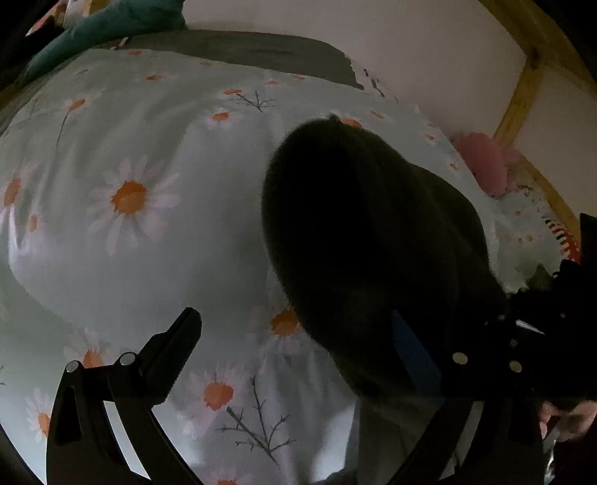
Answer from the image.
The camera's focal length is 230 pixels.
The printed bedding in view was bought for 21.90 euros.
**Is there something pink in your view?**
Yes, there is.

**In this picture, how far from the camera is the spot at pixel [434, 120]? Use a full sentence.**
The depth of the spot at pixel [434, 120] is 0.82 m.

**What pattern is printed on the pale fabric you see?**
White daisies with orange centres.

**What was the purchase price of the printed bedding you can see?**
21.90 euros.

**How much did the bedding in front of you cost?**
I can't tell from the photo.

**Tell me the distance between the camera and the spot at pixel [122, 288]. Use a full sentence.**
The range from the camera to the spot at pixel [122, 288] is 0.11 m.

